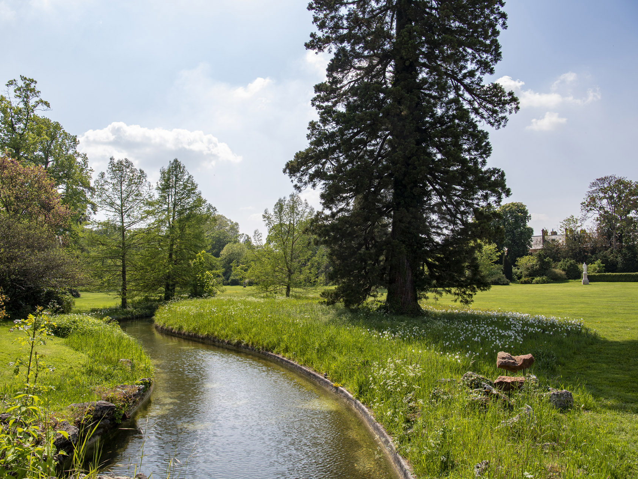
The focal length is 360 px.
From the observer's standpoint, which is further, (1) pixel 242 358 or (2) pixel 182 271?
(2) pixel 182 271

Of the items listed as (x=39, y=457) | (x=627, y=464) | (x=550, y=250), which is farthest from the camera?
(x=550, y=250)

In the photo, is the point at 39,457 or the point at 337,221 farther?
the point at 337,221

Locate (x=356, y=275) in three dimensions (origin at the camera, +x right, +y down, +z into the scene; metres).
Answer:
(1.50, 1.47, 14.95)

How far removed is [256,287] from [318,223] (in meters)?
17.4

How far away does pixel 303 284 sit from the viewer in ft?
100

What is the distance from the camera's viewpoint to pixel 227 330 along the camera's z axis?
13.8 meters

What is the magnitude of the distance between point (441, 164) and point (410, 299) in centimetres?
538

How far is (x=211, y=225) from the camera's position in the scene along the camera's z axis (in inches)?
1303

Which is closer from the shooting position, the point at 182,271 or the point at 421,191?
the point at 421,191

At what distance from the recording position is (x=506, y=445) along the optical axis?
174 inches

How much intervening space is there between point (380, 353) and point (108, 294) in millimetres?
28010

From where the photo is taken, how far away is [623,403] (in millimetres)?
6133

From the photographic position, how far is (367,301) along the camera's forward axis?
1850 cm

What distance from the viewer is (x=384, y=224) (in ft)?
50.4

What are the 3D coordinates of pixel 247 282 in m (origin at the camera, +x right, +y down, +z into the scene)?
(-10.22, 6.16, 51.42)

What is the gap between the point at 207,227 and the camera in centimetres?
3176

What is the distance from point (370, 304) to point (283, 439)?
11946mm

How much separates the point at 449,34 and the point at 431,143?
407 centimetres

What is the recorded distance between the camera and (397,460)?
16.6ft

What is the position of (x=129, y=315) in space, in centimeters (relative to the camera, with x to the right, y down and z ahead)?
(-1151, 460, 2173)

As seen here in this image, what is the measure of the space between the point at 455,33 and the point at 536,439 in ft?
46.8

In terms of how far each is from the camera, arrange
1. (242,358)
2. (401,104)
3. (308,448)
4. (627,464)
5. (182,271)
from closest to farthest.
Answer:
(627,464), (308,448), (242,358), (401,104), (182,271)
